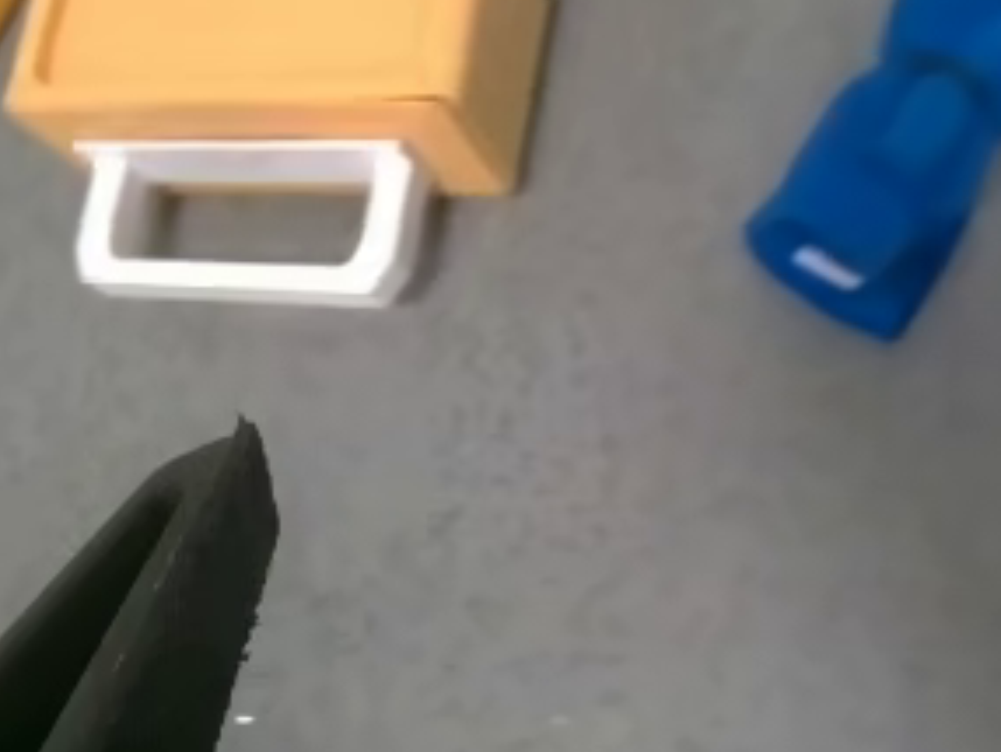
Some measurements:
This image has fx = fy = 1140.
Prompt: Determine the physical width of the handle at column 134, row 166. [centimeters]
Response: 6.3 cm.

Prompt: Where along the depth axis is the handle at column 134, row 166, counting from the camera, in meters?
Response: 0.467 m.

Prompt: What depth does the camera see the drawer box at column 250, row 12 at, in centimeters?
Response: 42.9 cm.

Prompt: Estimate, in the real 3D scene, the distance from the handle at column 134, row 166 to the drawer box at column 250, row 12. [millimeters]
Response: 84 mm.

